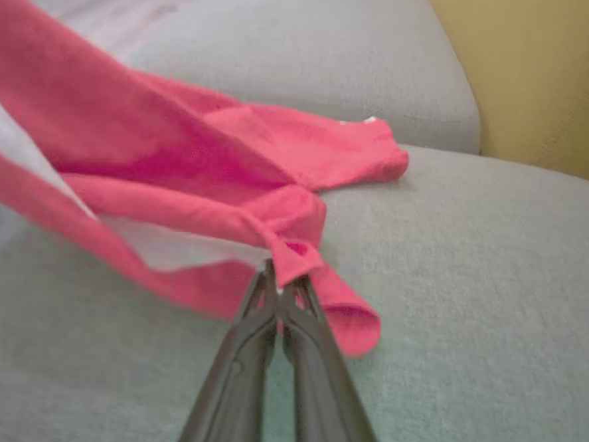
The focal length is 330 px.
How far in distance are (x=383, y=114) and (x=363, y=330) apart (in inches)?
14.53

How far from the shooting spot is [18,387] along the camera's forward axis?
13.5cm

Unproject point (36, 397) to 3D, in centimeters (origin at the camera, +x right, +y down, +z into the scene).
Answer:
(-11.7, 7.9, 13.3)

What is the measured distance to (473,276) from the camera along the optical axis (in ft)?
0.71

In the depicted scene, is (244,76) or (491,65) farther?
(491,65)

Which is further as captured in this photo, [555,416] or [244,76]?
[244,76]

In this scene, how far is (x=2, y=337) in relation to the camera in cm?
14.8

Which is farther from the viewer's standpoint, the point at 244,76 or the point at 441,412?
the point at 244,76

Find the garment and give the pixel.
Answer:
[170, 150]

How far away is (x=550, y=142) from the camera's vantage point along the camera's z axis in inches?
17.42

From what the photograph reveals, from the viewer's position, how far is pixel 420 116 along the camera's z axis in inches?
18.13

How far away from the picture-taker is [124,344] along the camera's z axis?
0.15 m

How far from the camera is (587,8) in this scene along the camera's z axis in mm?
391

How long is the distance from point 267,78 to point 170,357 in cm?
40.9

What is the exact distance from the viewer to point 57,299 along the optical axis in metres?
0.17

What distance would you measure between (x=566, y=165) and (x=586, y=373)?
0.36 metres

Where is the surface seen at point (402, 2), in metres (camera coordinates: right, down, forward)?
(0.241, -0.491, 0.771)

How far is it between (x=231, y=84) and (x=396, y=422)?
44.3 centimetres
